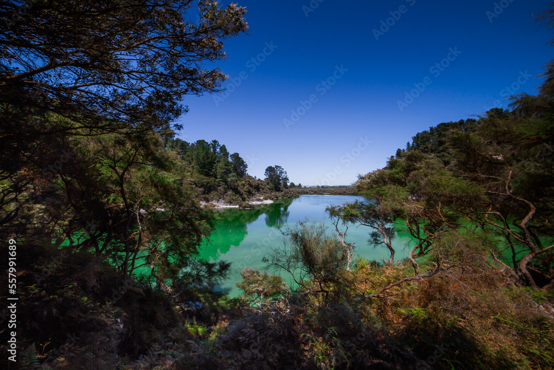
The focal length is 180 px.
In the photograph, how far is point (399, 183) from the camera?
9789 mm

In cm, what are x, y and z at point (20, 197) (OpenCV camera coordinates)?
(-454, 23, 321)

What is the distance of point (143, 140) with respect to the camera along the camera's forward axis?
14.9 ft

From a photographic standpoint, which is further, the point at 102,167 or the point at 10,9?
the point at 102,167

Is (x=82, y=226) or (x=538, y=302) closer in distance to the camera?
(x=538, y=302)

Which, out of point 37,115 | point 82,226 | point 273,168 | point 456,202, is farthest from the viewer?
point 273,168

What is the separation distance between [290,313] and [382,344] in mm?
1036

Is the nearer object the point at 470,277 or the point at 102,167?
the point at 470,277

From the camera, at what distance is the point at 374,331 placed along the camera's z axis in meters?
2.02

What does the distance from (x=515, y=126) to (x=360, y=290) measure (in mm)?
5307

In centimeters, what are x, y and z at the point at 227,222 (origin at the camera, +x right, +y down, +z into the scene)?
(-637, 484, 2323)

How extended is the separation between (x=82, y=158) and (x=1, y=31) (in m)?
3.34

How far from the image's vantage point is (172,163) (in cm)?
630

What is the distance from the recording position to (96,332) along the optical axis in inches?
129

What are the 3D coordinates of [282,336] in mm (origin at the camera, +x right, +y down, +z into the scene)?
(66, 1715, 2043)

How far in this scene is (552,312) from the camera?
8.29ft

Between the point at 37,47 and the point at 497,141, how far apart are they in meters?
9.39

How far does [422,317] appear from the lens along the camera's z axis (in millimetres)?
2336

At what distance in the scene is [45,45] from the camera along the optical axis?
203cm

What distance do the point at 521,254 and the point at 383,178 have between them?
792cm

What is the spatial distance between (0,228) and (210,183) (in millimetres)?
27315

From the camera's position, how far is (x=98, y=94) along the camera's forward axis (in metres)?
2.60

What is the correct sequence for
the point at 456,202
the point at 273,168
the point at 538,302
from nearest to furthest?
1. the point at 538,302
2. the point at 456,202
3. the point at 273,168
